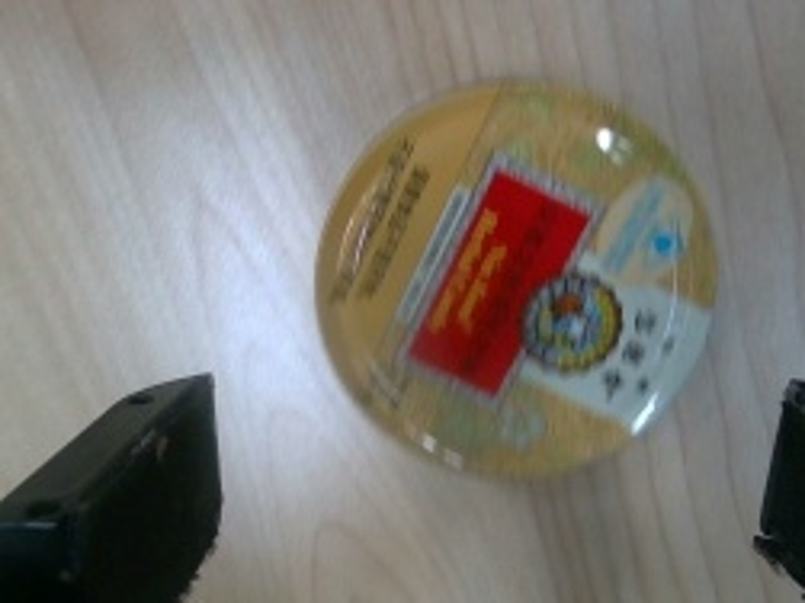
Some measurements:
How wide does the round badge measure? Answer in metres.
0.068 m

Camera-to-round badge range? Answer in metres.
0.119 m

